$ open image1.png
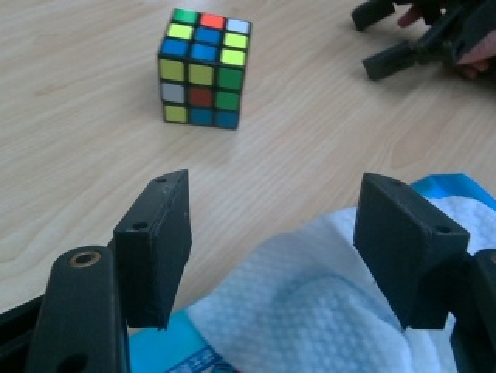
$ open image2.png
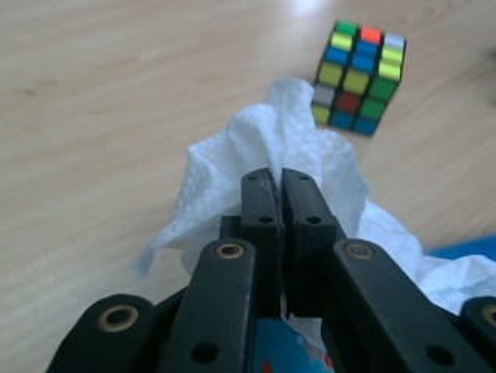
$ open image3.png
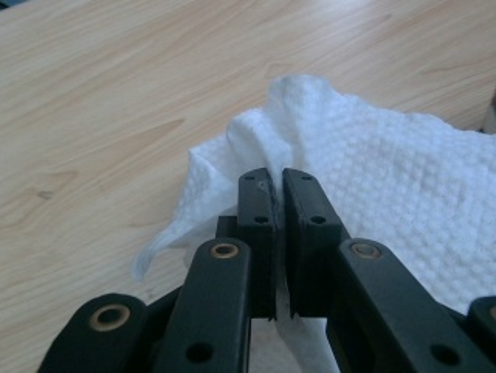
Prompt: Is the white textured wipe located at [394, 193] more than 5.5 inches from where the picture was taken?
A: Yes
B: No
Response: B

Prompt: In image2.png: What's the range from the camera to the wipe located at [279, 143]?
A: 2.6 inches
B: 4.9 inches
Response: B

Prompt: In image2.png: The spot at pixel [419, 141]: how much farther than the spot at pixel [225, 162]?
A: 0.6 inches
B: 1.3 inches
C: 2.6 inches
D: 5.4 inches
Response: D

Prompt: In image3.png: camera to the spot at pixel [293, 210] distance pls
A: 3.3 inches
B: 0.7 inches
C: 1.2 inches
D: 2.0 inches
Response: A

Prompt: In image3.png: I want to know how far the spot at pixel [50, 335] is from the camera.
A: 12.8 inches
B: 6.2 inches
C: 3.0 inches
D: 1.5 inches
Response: B

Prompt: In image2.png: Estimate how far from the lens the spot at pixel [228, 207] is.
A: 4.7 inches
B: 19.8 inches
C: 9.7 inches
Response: A

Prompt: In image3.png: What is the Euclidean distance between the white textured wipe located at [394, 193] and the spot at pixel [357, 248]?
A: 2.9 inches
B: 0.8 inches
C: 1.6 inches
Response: C

